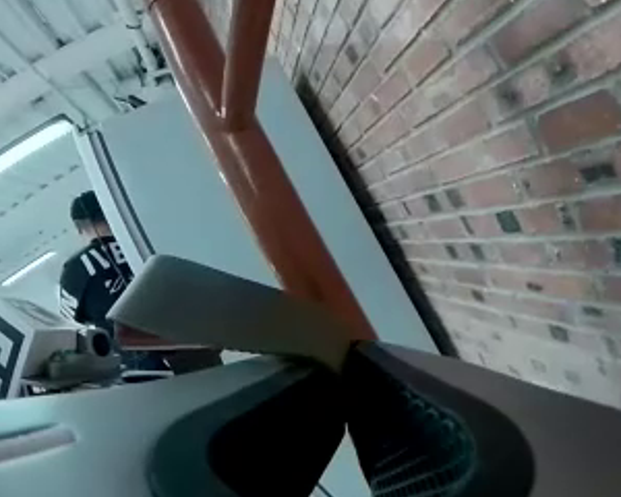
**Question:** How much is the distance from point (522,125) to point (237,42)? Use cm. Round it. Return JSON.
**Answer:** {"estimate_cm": 36}

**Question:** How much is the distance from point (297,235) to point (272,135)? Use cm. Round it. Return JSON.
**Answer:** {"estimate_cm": 66}

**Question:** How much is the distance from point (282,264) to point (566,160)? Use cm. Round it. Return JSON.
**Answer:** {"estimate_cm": 35}

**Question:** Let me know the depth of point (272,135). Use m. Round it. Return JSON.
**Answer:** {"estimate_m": 0.74}

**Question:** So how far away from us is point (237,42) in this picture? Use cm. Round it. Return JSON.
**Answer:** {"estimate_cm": 12}

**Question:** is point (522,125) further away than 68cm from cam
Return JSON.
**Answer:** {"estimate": false}

